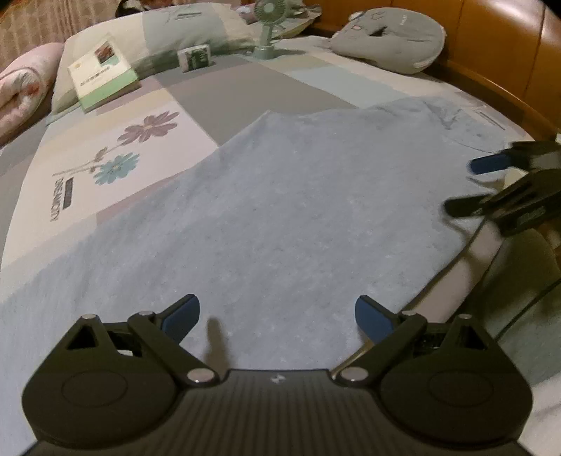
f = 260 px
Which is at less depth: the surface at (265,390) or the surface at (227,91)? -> surface at (265,390)
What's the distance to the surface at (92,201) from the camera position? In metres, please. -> 0.26
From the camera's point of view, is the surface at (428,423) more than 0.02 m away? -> yes
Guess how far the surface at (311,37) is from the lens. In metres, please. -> 0.84
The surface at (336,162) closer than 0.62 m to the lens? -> yes
